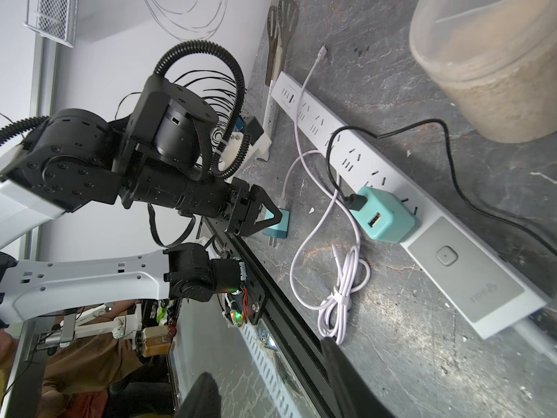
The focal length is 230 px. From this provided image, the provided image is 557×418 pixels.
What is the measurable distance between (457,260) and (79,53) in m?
0.81

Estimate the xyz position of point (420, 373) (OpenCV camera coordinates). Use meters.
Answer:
(0.130, 0.140, 0.214)

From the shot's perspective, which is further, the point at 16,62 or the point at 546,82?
the point at 16,62

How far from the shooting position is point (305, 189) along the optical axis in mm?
399

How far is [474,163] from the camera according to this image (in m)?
0.22

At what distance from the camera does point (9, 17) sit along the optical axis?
477 mm

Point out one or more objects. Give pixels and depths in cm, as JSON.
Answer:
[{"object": "teal charger", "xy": [383, 217], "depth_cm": 19.8}]

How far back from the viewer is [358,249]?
287mm

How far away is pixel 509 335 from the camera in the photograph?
6.99 inches

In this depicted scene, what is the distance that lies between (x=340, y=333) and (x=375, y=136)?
234 mm

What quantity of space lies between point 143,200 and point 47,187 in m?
0.08

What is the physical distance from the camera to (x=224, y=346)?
500 millimetres

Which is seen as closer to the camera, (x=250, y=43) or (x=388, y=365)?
(x=388, y=365)

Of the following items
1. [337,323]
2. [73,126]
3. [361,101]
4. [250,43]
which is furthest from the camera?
[250,43]

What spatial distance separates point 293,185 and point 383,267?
21.0 cm

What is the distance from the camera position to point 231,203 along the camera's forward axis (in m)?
0.30

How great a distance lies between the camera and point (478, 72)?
129 millimetres

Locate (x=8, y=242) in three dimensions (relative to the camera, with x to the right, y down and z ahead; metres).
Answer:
(-0.294, 0.034, 0.257)
